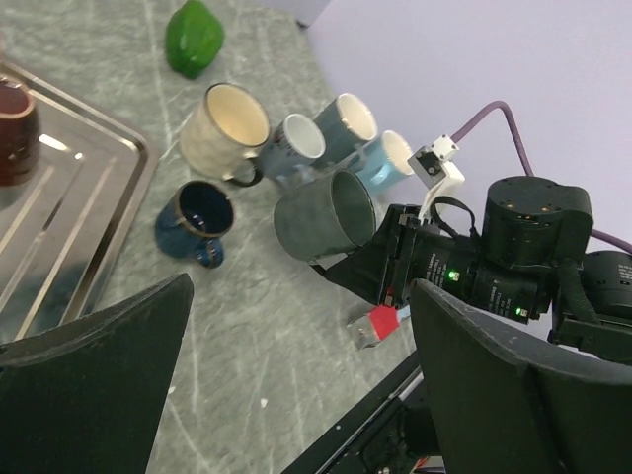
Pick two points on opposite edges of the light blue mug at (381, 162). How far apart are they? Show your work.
True span ≈ 7.9 cm
Edges: (368, 143), (396, 183)
Apparent span = sqrt((396 - 368)^2 + (183 - 143)^2) = 49 px
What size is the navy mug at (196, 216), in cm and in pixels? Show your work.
True span ≈ 8.6 cm
Edges: (184, 258), (207, 182)
Apparent span = sqrt((207 - 184)^2 + (258 - 182)^2) = 79 px
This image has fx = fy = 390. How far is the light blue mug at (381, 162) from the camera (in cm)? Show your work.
Distance = focal length * true span / apparent span = 390 * 7.9 / 49 = 62.9 cm
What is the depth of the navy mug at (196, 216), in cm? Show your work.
Distance = focal length * true span / apparent span = 390 * 8.6 / 79 = 42.5 cm
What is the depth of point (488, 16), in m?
0.62
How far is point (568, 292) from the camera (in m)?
0.28
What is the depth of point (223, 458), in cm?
38.1
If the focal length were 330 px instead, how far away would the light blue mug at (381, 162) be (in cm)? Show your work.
Distance = focal length * true span / apparent span = 330 * 7.9 / 49 = 53.2 cm
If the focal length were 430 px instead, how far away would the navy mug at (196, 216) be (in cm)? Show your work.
Distance = focal length * true span / apparent span = 430 * 8.6 / 79 = 46.8 cm
